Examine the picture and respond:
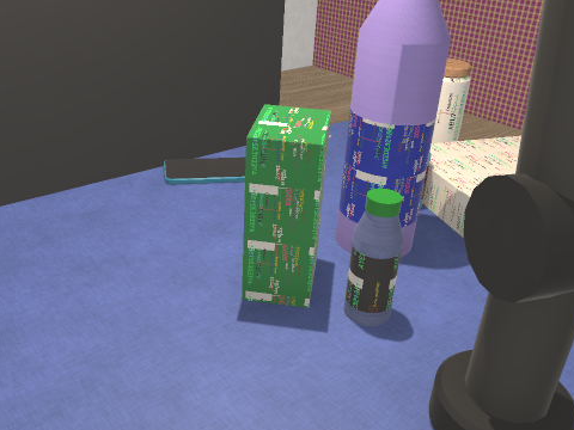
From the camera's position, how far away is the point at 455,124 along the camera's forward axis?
0.910 metres

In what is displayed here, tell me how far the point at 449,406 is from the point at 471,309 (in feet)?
0.581

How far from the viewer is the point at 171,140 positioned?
1174 millimetres

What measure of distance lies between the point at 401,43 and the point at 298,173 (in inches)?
6.21

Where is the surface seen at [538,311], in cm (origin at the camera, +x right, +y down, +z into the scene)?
(15.4, 5.9, 36.2)

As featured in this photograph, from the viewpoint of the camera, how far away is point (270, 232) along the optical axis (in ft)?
1.729

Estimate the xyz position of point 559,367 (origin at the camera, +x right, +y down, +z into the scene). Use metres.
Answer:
(0.178, 0.100, 0.386)

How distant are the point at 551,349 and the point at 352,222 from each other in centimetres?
29.2

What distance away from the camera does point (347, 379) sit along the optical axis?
0.481 m

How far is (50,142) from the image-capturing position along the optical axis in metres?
1.013

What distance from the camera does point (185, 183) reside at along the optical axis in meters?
0.783

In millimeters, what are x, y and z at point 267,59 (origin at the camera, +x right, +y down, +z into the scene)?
(-42, -331, 1251)

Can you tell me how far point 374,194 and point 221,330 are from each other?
7.13 inches

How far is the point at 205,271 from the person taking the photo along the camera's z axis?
1.986 feet

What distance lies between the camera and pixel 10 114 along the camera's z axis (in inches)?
37.38

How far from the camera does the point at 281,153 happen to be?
49.1cm

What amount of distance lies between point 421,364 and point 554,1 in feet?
1.004

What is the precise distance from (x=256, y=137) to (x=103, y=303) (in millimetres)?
216
